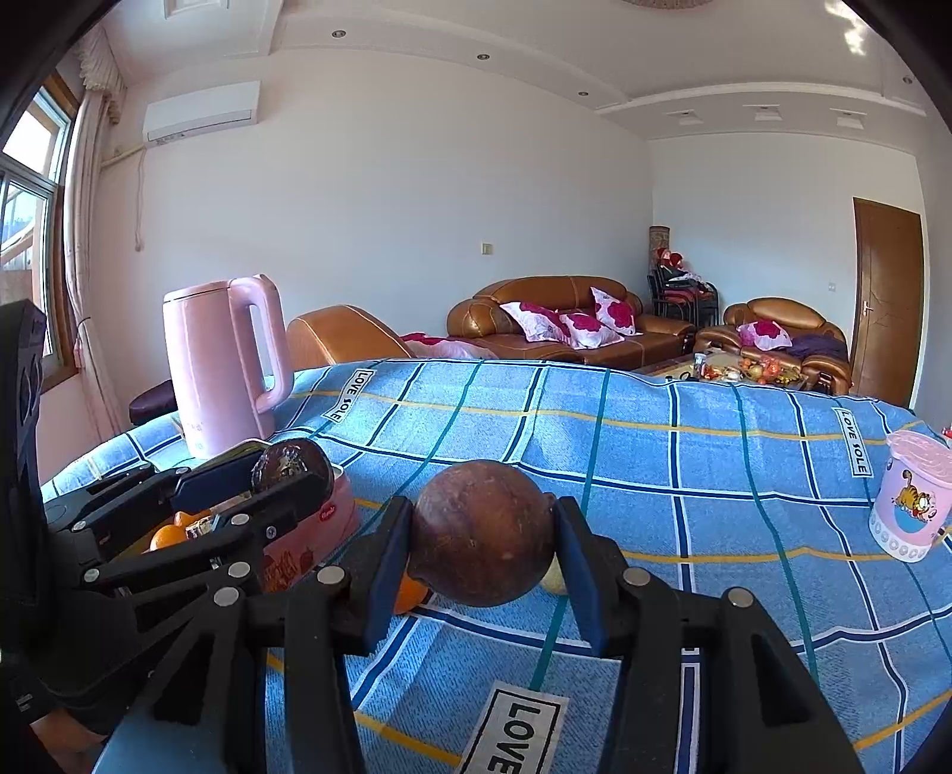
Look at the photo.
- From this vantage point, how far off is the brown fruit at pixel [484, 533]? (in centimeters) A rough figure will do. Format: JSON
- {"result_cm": 10}
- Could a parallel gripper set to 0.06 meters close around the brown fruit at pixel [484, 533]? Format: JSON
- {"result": true}
